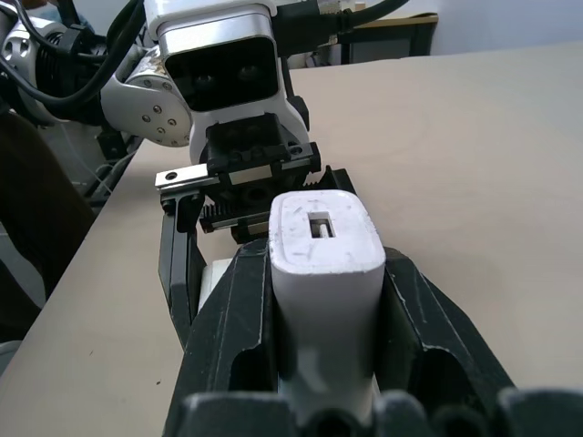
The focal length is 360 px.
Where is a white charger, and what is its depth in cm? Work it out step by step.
Position in the image: (326, 252)
Endpoints: (280, 308), (377, 306)
Size in pixels = √((377 - 280)² + (308 - 306)²) = 97 px
Real size ≈ 1.9 cm
Depth = focal length · real size / size in pixels = 360 · 1.9 / 97 = 7.1 cm
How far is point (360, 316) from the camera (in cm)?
6.8
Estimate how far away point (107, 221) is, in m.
0.25
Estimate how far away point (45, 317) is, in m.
0.18
